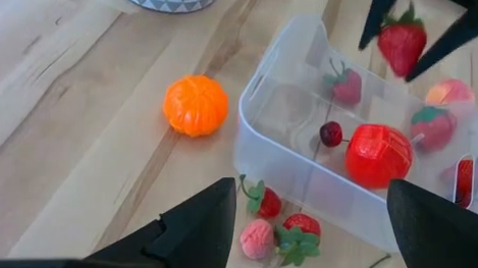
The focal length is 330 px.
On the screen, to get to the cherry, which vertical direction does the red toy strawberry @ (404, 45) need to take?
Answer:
down
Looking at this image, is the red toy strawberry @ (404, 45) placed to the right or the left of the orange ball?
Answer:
right
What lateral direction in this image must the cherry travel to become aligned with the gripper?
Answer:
left
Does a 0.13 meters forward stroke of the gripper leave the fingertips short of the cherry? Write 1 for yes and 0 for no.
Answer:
1
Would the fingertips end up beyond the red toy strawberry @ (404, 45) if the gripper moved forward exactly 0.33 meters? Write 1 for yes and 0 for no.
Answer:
1
